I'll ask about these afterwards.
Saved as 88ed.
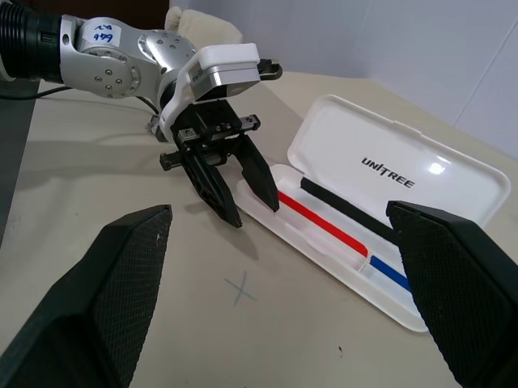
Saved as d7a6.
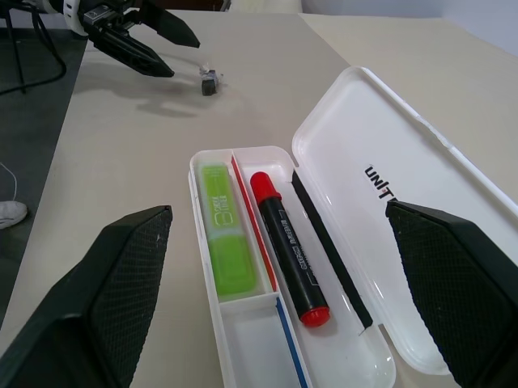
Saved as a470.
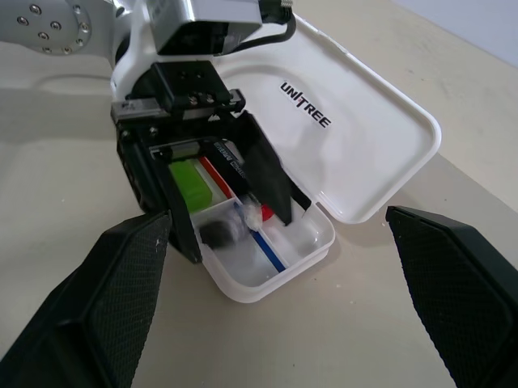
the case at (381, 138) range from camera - 23 centimetres
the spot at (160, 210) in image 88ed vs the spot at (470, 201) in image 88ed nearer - The spot at (160, 210) in image 88ed
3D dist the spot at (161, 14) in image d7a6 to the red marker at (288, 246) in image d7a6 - 29 centimetres
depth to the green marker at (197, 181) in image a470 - 22 centimetres
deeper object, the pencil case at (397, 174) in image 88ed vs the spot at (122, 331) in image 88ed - The pencil case at (397, 174) in image 88ed
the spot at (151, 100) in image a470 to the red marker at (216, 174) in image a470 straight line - 8 centimetres
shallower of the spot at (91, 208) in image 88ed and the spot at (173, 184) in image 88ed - The spot at (91, 208) in image 88ed
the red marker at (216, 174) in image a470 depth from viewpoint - 23 centimetres
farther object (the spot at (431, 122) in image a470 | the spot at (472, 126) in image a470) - The spot at (472, 126) in image a470
